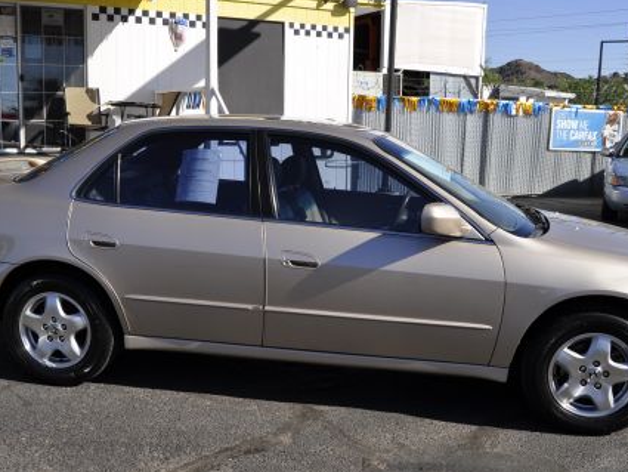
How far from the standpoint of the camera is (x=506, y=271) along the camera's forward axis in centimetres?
424

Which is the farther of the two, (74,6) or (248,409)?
(74,6)

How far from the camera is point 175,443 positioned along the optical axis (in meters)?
4.07

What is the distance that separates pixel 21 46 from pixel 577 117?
1197cm

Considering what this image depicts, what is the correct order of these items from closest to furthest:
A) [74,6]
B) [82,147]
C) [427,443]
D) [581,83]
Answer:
[427,443], [82,147], [74,6], [581,83]

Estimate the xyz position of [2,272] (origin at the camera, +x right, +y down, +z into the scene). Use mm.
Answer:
(-1804, 214, 4724)

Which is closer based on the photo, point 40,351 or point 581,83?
point 40,351

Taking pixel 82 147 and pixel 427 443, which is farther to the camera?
pixel 82 147

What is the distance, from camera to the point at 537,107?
17.5 metres

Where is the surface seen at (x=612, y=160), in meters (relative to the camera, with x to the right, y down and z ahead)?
(4.77, -1.20, 13.17)

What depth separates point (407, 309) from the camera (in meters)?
4.31

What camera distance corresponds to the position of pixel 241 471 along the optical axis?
379cm

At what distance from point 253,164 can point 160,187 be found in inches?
22.0

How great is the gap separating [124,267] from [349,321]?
1.29 metres

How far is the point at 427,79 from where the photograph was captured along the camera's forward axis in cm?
2121

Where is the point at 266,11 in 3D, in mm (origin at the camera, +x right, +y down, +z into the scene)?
(-785, -3724, 13607)

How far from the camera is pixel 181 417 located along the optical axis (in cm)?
441

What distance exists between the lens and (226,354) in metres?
4.60

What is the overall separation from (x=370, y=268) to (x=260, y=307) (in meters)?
0.63

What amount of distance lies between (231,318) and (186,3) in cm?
932

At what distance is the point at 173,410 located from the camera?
4.51 metres

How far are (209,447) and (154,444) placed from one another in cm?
27

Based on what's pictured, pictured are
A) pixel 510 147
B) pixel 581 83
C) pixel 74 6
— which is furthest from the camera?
pixel 581 83
